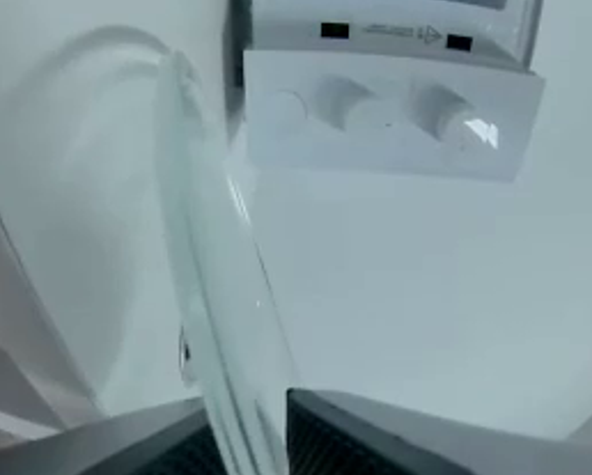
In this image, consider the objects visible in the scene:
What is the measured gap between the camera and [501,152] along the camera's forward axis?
266 mm

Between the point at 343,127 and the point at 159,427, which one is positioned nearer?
the point at 159,427

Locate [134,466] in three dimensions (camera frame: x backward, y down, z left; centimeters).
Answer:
(-6.2, 4.9, 3.4)

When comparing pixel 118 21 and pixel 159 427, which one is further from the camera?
pixel 118 21

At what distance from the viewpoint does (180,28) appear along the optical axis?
0.150 meters

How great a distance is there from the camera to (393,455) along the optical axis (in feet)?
0.230

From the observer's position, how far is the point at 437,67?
0.232m

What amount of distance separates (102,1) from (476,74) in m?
0.247

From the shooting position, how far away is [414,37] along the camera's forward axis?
247mm

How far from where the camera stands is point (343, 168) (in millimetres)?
283

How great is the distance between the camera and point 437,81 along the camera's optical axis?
0.237 metres

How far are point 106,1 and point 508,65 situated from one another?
0.915 feet

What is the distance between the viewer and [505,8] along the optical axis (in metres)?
0.227

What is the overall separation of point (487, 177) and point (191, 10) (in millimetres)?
262

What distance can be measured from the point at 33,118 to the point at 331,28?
24.4 cm

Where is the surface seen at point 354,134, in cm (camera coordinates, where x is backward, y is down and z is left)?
(-26.3, -8.0, -4.6)

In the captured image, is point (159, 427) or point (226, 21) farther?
point (226, 21)
